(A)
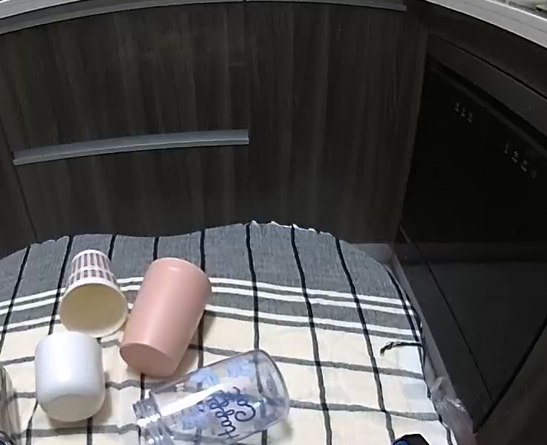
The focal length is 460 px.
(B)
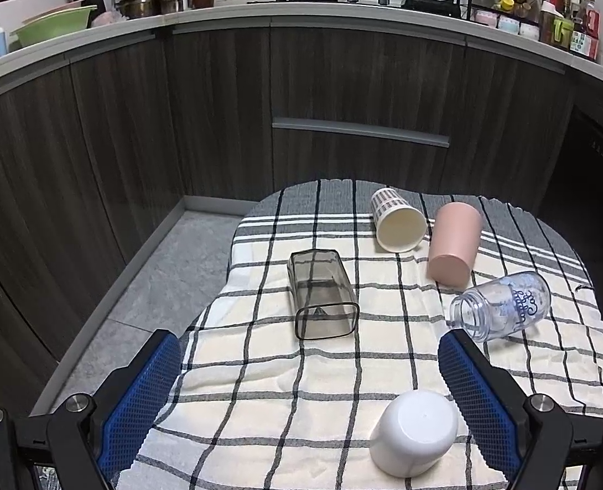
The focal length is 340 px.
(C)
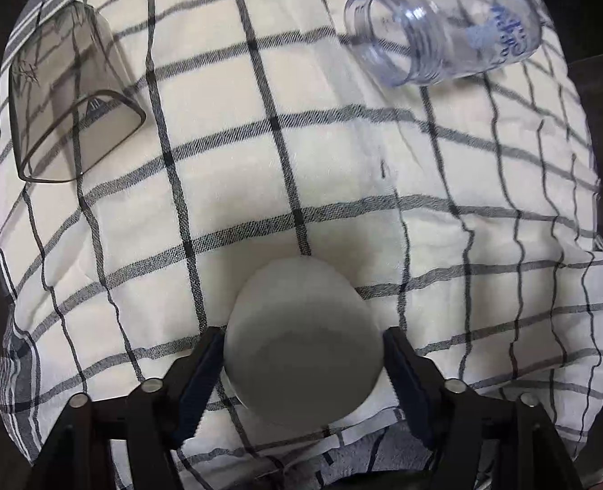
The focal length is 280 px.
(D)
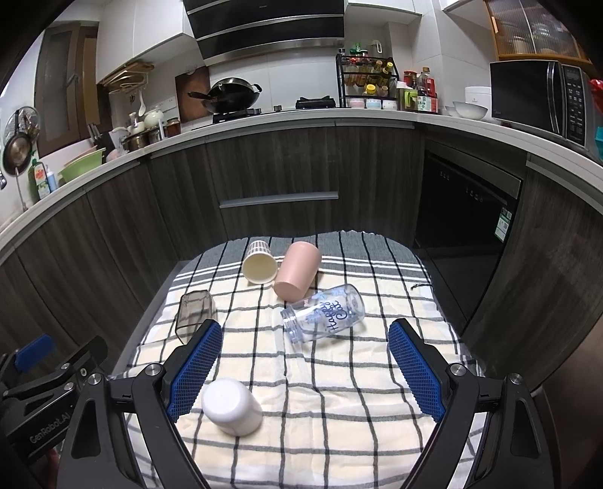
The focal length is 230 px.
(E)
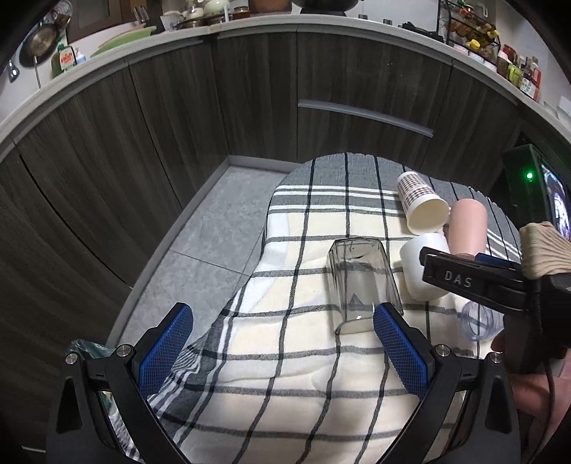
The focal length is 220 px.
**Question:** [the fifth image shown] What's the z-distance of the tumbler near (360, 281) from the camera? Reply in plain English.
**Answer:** 20.3cm.

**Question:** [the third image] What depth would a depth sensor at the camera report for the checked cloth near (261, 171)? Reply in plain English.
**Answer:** That's 13.8cm.

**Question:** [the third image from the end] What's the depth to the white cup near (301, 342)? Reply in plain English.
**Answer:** About 8.5cm from the camera.

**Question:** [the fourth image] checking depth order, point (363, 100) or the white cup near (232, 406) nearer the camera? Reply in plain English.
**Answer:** The white cup near (232, 406), by the look of it.

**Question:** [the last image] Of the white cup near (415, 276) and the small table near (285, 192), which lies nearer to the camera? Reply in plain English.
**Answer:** That's the white cup.

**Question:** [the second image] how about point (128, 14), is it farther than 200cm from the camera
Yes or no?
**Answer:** no

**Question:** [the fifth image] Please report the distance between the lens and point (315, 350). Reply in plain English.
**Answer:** Approximately 20.9cm.

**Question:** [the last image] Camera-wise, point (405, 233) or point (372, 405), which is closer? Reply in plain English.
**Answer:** Point (372, 405) is nearer.

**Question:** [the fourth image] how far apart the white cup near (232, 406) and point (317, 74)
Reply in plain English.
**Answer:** About 163.7cm apart.

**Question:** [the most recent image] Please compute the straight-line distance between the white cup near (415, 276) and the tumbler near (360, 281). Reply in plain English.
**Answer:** roughly 7.3cm

